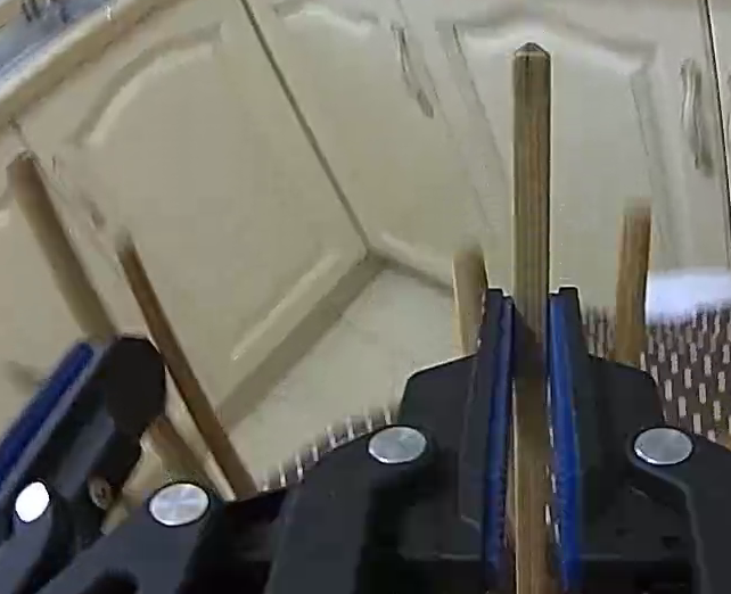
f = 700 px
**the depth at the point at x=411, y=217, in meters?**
Its depth is about 1.240 m.

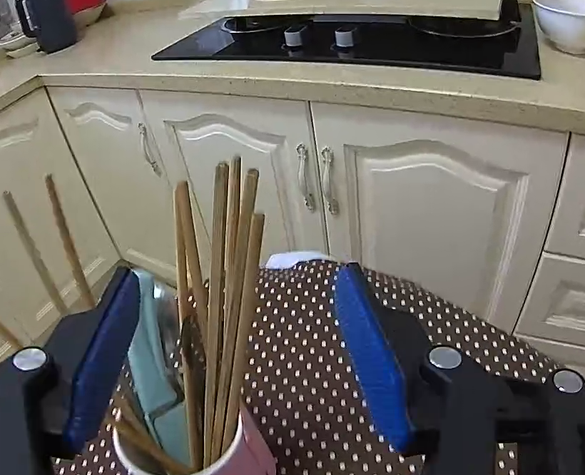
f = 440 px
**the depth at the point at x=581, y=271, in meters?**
Its depth is about 0.625 m.

